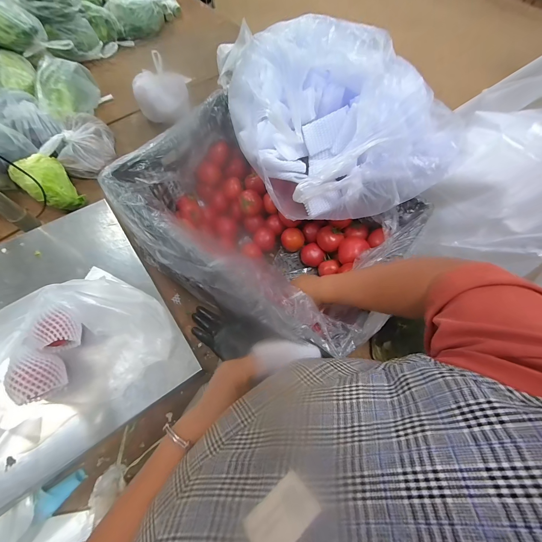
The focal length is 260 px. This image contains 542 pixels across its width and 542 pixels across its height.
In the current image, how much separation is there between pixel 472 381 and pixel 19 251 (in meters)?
0.821

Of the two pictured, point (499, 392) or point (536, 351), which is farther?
point (536, 351)

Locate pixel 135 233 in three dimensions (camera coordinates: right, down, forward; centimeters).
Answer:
(-28.9, -8.0, 55.0)

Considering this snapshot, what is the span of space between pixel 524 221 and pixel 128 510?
0.842 meters

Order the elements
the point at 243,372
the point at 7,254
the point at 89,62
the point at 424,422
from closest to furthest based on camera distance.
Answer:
1. the point at 424,422
2. the point at 243,372
3. the point at 7,254
4. the point at 89,62

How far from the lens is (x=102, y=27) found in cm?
117.3

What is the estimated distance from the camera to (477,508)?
0.145 meters

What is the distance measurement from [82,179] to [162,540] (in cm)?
95.9

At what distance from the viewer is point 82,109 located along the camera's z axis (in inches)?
36.04

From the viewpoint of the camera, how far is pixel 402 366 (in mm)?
239

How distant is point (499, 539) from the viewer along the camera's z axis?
5.28 inches

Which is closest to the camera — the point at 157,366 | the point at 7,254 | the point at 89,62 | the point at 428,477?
the point at 428,477

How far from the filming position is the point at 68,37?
1.063 m

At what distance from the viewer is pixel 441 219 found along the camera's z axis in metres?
0.620

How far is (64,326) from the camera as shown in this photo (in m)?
0.451

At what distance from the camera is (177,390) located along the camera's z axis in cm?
58.2

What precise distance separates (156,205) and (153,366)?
1.111ft

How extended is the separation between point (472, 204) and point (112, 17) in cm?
166.0

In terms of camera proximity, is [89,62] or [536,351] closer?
[536,351]

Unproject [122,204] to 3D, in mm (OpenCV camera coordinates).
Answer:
(-301, -134, 520)

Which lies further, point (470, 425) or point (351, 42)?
point (351, 42)

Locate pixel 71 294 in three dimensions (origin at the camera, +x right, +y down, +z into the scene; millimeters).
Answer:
(-322, 38, 416)

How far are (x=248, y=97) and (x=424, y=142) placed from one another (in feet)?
1.231
